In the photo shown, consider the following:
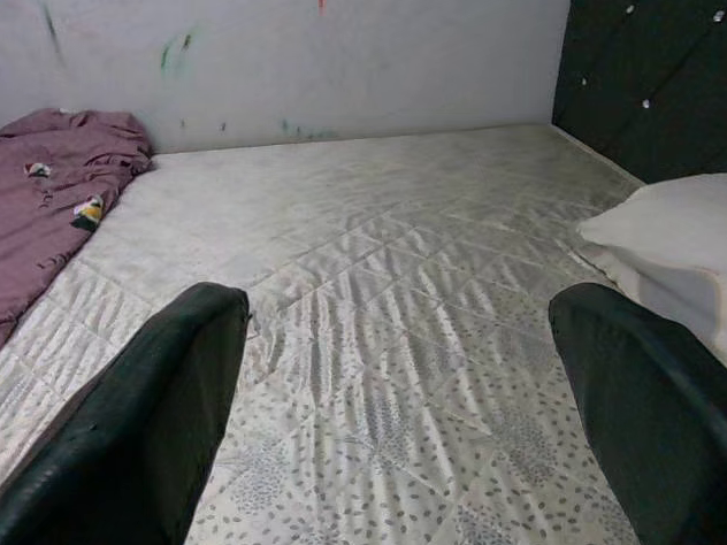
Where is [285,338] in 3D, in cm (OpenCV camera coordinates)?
(-11.5, 9.8, 69.5)

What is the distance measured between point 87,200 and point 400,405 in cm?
90.3

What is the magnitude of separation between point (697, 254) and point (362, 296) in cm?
47.1

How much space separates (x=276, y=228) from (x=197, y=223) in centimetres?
18.3

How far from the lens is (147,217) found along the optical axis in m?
1.06

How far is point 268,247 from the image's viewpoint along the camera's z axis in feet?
3.02

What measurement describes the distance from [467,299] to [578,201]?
0.45 metres

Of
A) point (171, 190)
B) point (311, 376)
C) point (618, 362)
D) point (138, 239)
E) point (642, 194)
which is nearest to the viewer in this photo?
point (618, 362)

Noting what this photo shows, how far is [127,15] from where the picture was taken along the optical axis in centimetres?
123.7

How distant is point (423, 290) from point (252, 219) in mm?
449

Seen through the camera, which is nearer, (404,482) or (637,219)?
(404,482)

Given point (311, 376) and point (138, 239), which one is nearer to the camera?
point (311, 376)

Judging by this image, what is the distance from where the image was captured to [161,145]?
1.42 metres

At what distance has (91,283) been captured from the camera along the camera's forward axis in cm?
84.7

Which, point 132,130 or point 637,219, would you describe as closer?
point 637,219

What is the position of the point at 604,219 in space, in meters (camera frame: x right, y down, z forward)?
(0.405, -0.090, 0.787)

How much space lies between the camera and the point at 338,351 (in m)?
0.67

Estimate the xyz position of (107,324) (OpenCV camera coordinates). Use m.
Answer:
(-0.407, 0.083, 0.745)

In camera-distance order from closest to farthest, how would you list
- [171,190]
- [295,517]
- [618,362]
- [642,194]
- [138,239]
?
[618,362], [295,517], [642,194], [138,239], [171,190]

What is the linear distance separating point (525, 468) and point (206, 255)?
670 millimetres

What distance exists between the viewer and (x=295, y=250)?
0.91 m

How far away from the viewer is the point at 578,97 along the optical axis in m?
1.30

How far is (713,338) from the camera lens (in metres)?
0.56
